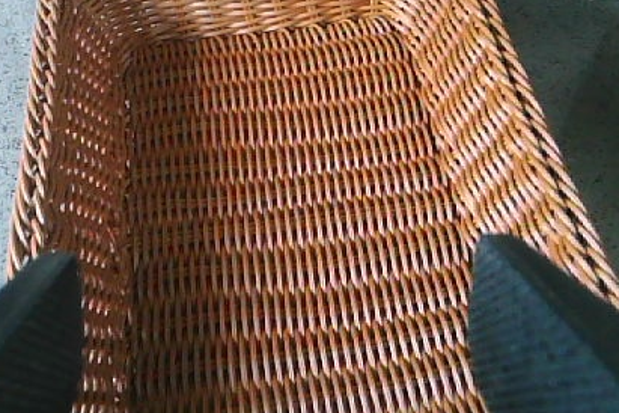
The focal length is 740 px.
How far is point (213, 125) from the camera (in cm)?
41.8
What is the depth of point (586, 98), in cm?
43.6
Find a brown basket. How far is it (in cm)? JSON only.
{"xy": [285, 119], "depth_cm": 41.9}
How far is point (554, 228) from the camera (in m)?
0.32
